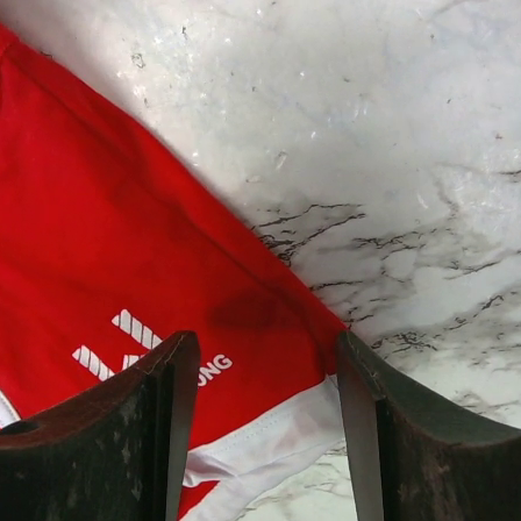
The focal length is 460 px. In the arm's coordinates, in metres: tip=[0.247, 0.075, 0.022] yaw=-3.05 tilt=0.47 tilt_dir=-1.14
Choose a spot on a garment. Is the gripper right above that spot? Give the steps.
Garment: pixel (68, 244)
Where the gripper would land: (271, 330)
Offset right in the image ~ -0.068 m
Offset up in the image ~ 0.029 m
Image right, in the arm's axes = (cos(yaw), sin(yaw)) = (cos(-3.05), sin(-3.05)) = (-0.996, -0.091)
Image up, in the arm's axes = (-sin(yaw), cos(yaw)) = (0.091, -0.996)
Move = offset right * image right + offset up * image up = -0.068 * (-0.996, -0.091) + 0.029 * (0.091, -0.996) = (0.070, -0.023) m
New position = tip + move = (0.247, 0.075) + (0.070, -0.023) = (0.317, 0.052) m
Length of the move = sqrt(0.070**2 + (-0.023)**2) = 0.074 m
Lined up (within 0.02 m)? 0.074 >= 0.02, so no
